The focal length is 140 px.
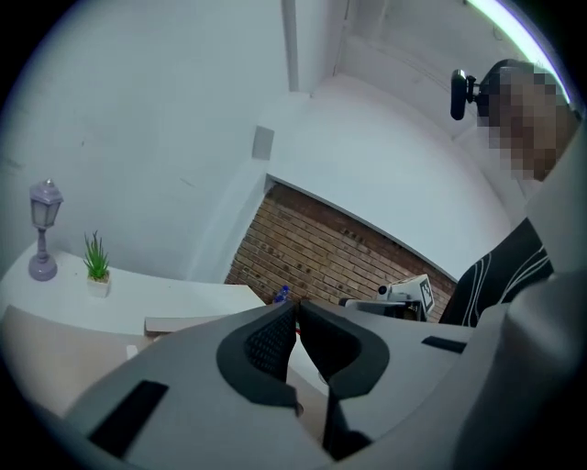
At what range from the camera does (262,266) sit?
1.029 metres

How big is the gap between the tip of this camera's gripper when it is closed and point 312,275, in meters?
0.942

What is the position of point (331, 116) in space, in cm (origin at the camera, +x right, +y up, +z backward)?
(31.0, 99.7, -93.3)

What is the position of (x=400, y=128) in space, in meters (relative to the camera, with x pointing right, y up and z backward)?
(0.977, 0.979, -0.904)

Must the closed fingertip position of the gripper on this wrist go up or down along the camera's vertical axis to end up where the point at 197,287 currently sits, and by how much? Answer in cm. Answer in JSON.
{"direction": "down", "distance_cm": 12.9}

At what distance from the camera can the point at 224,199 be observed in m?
0.846

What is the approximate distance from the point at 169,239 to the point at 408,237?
5.029 feet

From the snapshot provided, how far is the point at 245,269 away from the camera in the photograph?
1.032 meters

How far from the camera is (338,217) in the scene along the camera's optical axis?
1034 millimetres

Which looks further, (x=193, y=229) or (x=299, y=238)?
(x=299, y=238)

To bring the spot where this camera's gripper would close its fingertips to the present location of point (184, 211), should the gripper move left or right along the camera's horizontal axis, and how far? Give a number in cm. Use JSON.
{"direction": "left", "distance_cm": 56.7}

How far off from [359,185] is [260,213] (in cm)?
76.7

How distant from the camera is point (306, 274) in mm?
1011

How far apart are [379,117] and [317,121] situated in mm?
601

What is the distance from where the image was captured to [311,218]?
1043 millimetres

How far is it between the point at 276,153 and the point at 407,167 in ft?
3.476

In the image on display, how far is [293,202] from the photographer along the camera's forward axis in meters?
1.058

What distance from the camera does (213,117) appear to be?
453 millimetres

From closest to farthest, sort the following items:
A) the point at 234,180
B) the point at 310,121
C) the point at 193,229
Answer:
the point at 193,229 → the point at 234,180 → the point at 310,121

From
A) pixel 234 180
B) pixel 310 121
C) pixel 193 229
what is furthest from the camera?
pixel 310 121

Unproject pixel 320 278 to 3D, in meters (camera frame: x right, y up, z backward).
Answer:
(0.195, -0.331, -1.003)

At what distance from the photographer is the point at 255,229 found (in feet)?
3.453

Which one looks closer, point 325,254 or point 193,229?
point 193,229

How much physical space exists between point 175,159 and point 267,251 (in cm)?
80.7

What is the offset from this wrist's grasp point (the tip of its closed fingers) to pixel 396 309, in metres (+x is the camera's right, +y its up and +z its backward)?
(0.132, -0.050, -0.041)

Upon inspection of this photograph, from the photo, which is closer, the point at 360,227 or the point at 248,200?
the point at 248,200

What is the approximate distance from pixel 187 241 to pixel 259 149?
0.750 meters
